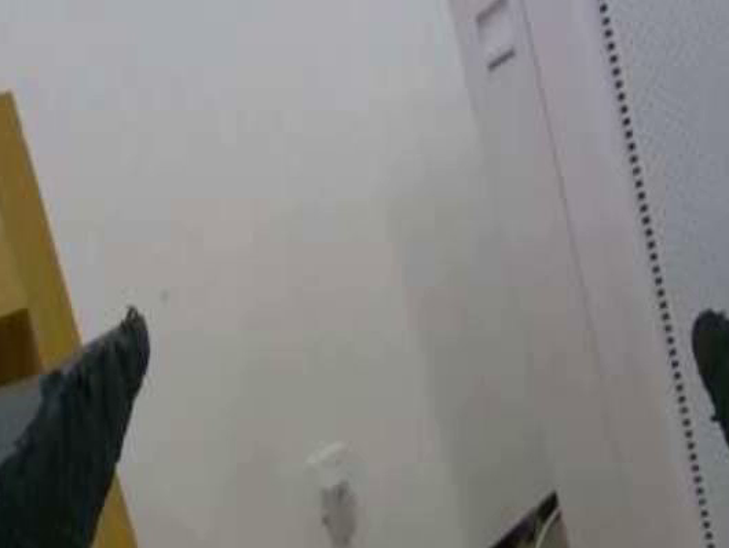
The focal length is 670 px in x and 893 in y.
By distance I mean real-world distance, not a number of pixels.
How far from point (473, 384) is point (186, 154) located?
74.1 cm

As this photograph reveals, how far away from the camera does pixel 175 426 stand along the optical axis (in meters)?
1.153

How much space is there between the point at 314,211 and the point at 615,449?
65.4 centimetres

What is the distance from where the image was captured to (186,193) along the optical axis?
1.203 m

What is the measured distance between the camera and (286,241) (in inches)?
51.35

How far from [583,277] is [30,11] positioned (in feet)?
3.034

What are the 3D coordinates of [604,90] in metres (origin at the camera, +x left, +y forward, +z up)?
(-0.332, 0.935, 0.189)

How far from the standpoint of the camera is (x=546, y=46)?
39.15 inches

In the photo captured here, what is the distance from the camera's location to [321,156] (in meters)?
1.367

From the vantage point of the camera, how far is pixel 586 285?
1.033 metres

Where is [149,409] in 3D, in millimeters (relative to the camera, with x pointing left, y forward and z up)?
(363, 1128, -172)

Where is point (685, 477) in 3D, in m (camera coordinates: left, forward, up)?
(-0.474, 0.965, -0.224)

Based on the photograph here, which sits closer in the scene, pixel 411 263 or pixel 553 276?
pixel 553 276

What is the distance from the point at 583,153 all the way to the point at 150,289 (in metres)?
0.721

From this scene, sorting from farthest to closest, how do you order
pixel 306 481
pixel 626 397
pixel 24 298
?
pixel 306 481 → pixel 626 397 → pixel 24 298

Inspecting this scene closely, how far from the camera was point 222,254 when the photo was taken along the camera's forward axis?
1229 millimetres

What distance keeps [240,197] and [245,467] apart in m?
0.374

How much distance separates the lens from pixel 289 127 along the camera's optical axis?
1.331 metres

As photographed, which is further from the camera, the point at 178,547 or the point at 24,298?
the point at 178,547

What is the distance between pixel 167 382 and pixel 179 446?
3.43 inches

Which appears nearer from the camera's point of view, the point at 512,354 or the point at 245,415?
the point at 245,415

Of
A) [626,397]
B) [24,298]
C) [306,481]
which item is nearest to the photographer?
[24,298]

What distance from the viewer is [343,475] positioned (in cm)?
132.1
